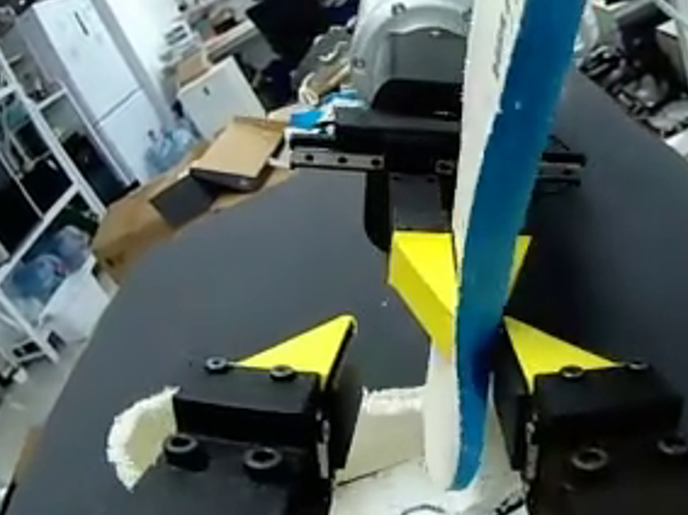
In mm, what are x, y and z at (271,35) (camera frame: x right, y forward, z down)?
(-549, 3335, -1521)

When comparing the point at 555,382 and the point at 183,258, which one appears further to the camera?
the point at 183,258

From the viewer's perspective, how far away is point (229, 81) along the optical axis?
12.288ft

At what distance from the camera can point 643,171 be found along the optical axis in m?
0.32

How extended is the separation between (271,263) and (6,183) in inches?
124.45

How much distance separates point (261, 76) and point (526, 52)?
4.49m

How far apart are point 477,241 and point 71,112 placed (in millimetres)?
4313

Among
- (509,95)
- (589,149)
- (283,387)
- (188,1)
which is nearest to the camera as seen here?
(509,95)

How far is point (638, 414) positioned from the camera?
0.08 m

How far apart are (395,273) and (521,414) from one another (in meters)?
0.09

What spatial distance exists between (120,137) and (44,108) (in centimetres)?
71.3

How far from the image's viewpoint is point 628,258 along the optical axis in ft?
0.92

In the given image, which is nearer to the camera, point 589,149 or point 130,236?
point 589,149

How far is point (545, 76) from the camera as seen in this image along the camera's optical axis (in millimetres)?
70

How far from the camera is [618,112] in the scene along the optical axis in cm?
39.0

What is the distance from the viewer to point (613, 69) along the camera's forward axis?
1688mm

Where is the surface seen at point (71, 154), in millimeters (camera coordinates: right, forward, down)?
(-2182, 3618, -680)

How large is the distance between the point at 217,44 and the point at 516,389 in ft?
15.07

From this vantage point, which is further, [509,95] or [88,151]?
[88,151]

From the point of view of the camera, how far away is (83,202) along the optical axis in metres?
3.55

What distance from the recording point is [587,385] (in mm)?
86

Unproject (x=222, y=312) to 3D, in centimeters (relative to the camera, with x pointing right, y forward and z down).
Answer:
(-12.1, 50.2, 5.7)

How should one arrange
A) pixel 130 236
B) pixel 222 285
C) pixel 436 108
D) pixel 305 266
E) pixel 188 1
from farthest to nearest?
pixel 188 1 > pixel 130 236 > pixel 222 285 > pixel 305 266 > pixel 436 108
